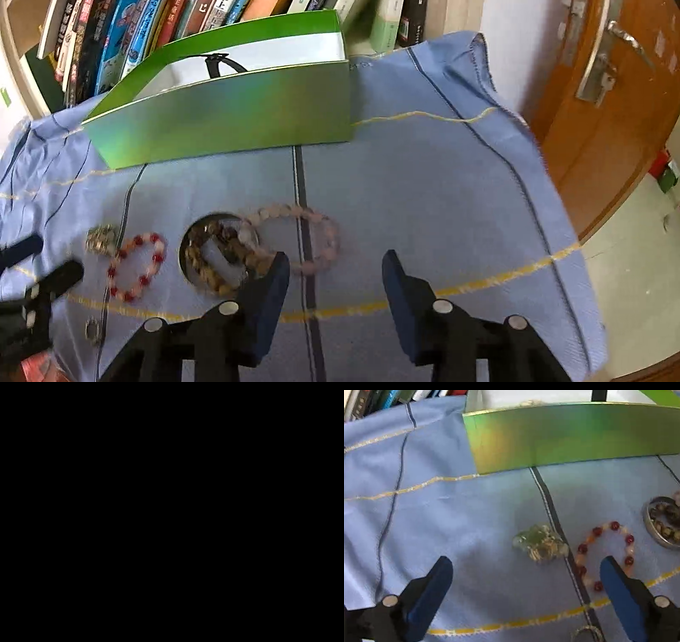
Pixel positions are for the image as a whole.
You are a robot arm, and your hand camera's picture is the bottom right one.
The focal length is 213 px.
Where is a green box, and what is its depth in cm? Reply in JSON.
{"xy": [577, 436], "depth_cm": 20.2}
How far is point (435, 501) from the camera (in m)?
0.203
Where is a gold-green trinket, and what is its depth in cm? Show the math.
Pixel: (540, 544)
Edges: (514, 547), (562, 539)
Size in pixels = √((562 - 514)² + (547 - 539)²) = 49 px
Real size ≈ 3.8 cm
Distance from the camera = focal length × real size / size in pixels = 213 × 3.8 / 49 = 16.5 cm
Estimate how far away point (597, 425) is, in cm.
19.3
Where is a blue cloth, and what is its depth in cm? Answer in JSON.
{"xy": [353, 506], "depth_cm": 20.4}
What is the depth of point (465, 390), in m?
0.330
